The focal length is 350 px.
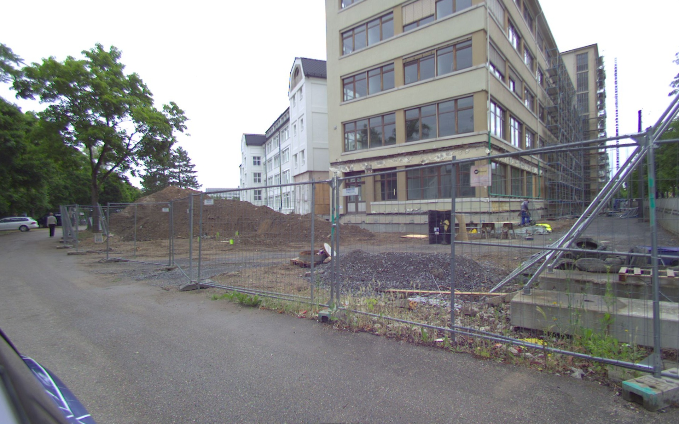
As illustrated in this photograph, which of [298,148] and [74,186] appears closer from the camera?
[298,148]

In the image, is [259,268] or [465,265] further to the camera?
[259,268]

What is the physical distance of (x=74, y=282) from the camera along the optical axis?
8.46 metres

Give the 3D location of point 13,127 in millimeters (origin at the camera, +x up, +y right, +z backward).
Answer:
(6229, -24738, -27206)

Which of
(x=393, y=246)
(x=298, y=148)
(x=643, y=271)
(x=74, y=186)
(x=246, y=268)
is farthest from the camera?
(x=74, y=186)

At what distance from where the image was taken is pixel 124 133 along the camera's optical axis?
25.7 m

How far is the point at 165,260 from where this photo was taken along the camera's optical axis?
1274cm

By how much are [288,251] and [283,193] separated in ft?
176

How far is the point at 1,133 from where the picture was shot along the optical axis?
25.5 m

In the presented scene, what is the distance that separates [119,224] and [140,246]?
11.5m

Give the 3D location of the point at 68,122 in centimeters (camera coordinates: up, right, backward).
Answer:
(527, -1628, -2161)

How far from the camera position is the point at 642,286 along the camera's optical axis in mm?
4944

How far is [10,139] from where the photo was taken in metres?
25.8

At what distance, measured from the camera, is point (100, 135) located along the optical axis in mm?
19251

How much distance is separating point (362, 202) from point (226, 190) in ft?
75.5

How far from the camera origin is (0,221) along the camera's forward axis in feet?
116

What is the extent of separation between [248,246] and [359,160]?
15.2 meters

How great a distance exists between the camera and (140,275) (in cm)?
941

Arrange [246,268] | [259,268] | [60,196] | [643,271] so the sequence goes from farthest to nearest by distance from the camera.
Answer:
1. [60,196]
2. [246,268]
3. [259,268]
4. [643,271]

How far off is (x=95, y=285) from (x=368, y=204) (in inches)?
872

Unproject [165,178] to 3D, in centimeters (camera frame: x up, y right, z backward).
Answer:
(688, -3720, -7772)

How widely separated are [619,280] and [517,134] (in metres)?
29.5

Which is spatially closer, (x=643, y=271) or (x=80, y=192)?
(x=643, y=271)
